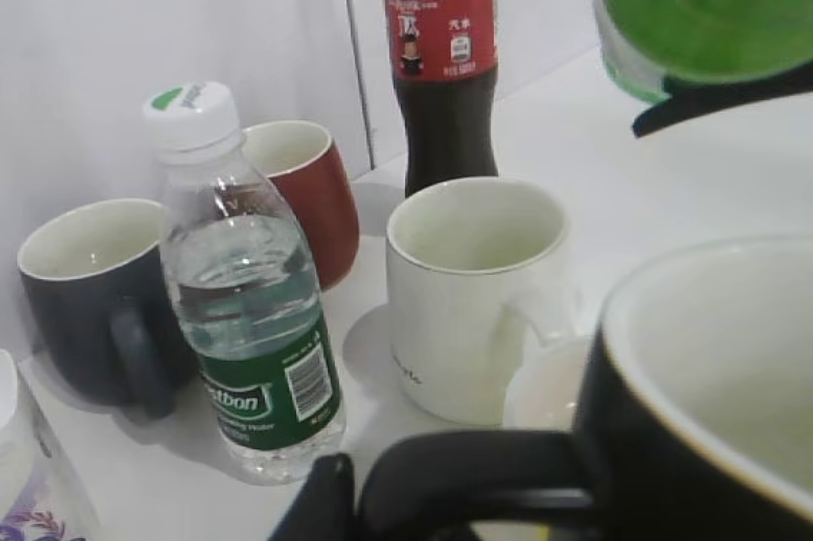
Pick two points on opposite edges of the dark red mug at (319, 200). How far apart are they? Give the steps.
Actual span: about 10.1 cm
Endpoints: (275, 122), (354, 260)
Span in pixels = sqrt((354 - 275)^2 + (260 - 122)^2) = 159 px
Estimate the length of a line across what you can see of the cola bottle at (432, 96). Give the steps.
Actual span: about 5.5 cm
Endpoints: (396, 98), (494, 95)
Span in pixels = sqrt((494 - 396)^2 + (98 - 95)^2) = 98 px
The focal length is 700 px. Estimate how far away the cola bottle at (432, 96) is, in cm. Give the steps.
Depth = focal length * actual span / span in pixels = 700 * 5.5 / 98 = 39.3 cm
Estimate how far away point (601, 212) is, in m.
0.458
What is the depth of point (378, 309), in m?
0.416
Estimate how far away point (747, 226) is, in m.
0.421
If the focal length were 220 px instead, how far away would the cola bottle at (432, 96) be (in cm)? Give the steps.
Depth = focal length * actual span / span in pixels = 220 * 5.5 / 98 = 12.3 cm
